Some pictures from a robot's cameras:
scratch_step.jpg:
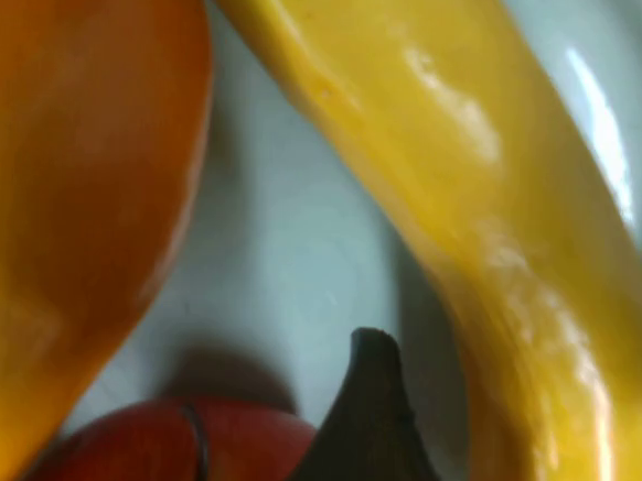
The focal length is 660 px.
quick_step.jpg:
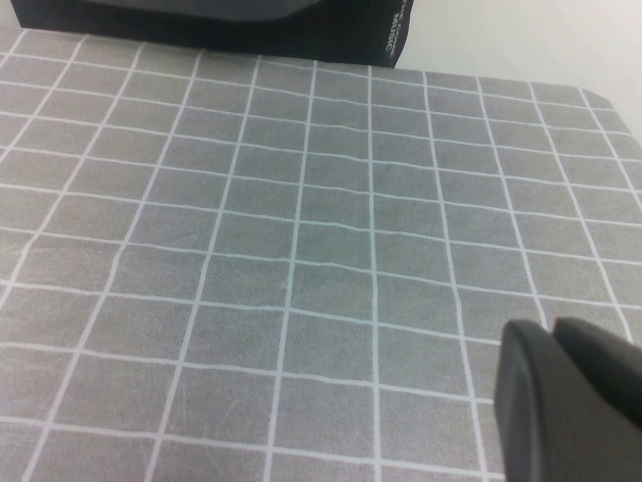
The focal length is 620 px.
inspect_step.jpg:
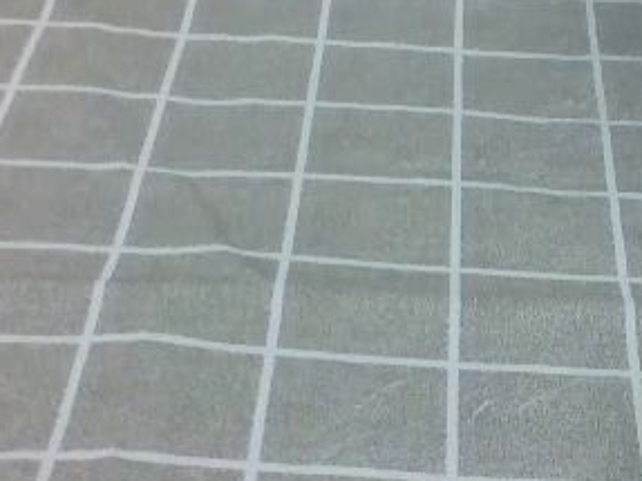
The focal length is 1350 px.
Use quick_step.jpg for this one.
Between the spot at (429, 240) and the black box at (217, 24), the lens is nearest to the spot at (429, 240).
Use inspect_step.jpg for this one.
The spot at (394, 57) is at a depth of 45.5 cm.
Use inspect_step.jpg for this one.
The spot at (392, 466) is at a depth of 31.8 cm.
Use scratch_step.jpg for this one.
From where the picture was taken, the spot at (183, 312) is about 14.9 cm away.
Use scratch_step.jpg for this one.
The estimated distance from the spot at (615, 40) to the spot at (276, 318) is 8.9 cm.
